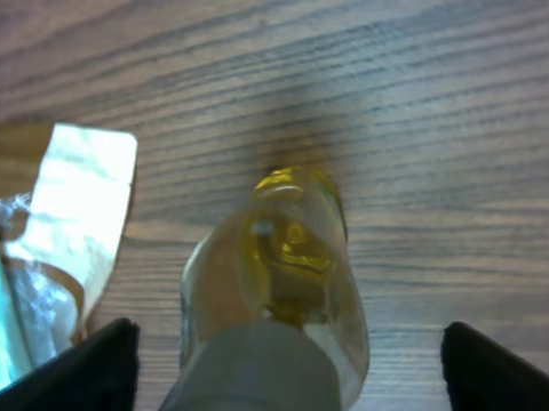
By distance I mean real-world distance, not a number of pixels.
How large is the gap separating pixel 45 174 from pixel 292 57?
0.142 m

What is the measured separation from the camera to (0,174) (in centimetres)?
19.8

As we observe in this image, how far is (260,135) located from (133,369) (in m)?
0.135

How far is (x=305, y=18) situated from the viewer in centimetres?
18.6

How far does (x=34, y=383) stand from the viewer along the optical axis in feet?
0.213

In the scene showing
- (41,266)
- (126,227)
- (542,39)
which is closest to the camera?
(542,39)

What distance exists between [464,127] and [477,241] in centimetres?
6.3

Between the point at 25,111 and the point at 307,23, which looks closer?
the point at 307,23

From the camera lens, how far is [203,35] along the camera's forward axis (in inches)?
7.68

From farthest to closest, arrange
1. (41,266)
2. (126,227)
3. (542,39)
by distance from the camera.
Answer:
(126,227) > (41,266) > (542,39)

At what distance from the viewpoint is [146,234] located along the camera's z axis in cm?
22.2

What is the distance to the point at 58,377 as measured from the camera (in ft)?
0.221

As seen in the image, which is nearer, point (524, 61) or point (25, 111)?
point (524, 61)

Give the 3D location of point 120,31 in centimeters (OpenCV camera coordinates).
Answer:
(-8.1, -9.2, 20.1)

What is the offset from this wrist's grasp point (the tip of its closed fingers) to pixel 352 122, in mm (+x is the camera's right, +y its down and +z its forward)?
(35, -78, 98)

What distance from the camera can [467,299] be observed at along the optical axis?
0.665 ft

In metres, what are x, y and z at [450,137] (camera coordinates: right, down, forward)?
(0.092, -0.036, 0.187)

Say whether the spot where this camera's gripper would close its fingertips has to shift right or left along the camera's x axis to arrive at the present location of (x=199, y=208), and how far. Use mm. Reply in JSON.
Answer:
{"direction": "left", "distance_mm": 48}

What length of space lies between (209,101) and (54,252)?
0.375ft

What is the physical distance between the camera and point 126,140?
21.0cm

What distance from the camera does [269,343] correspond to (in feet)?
0.222

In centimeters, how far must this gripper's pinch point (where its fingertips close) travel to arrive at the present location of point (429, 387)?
16.8

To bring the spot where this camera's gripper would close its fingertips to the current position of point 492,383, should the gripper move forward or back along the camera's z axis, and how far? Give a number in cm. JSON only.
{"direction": "back", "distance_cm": 2.6}

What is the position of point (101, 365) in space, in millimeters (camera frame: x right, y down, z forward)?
(-36, 33, 79)

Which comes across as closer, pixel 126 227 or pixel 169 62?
pixel 169 62

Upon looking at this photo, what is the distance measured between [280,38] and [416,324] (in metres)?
0.176
